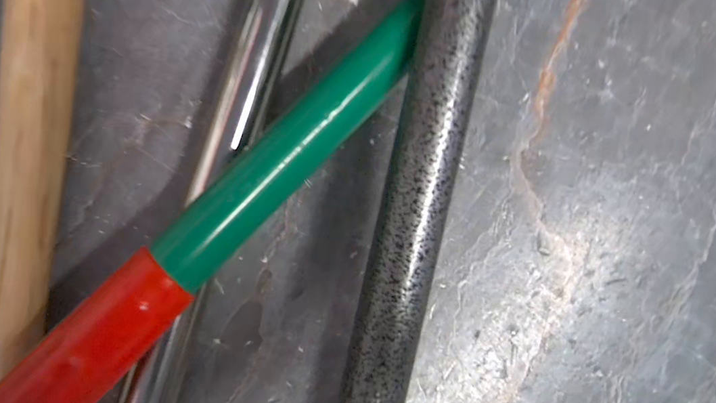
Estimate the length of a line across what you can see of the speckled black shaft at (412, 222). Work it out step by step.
Physical size ≈ 2.0 cm
Edge pixels: (379, 215), (442, 229)
Size in the image = √((442 − 379)² + (229 − 215)²) = 65 px
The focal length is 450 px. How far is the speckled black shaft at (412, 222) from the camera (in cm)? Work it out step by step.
Depth = focal length × physical size / size in the image = 450 × 2.0 / 65 = 13.8 cm
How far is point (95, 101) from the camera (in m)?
0.201
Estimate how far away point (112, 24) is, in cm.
20.3
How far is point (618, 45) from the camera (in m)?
0.191
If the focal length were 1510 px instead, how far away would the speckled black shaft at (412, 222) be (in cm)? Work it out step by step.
Depth = focal length × physical size / size in the image = 1510 × 2.0 / 65 = 46.5 cm
